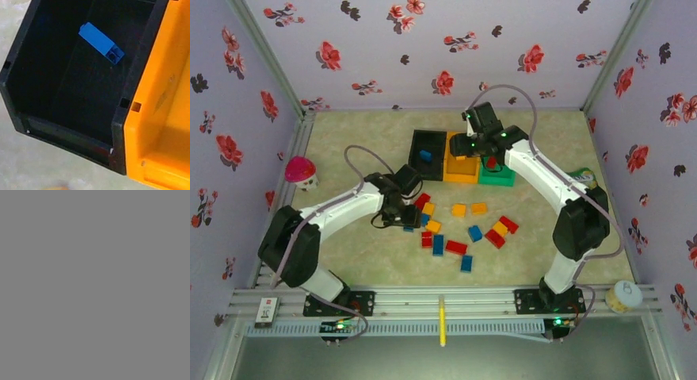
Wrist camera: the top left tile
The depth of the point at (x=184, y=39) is 26 cm.
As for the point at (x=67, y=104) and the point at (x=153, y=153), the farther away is the point at (x=67, y=104).
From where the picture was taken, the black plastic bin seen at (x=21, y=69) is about 29 cm away.
